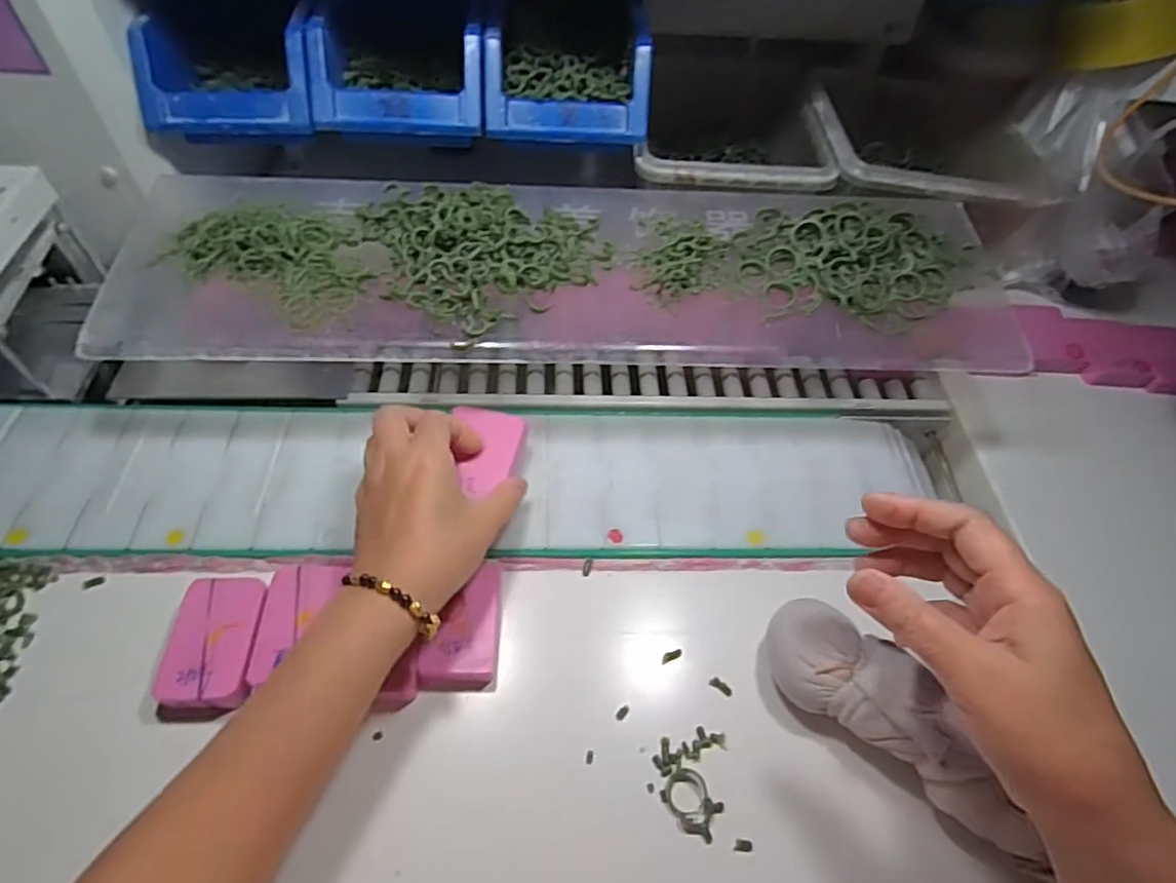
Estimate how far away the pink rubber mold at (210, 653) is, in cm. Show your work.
Endpoints: (219, 578), (195, 712)
Real size ≈ 7.9 cm
Apparent size = sqrt((219 - 195)^2 + (712 - 578)^2) = 136 px
Focal length ≈ 640 px
Depth = focal length * real size / apparent size = 640 * 7.9 / 136 = 37.2 cm
